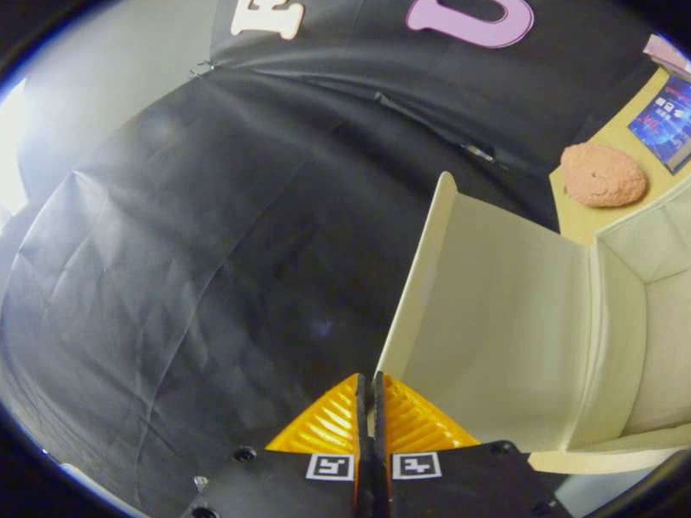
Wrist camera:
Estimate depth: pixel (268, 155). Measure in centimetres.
61.6 centimetres.
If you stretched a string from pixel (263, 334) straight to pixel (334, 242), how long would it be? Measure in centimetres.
25.2 centimetres.
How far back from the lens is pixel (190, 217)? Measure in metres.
0.581 metres.
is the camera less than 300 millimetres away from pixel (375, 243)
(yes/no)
No.
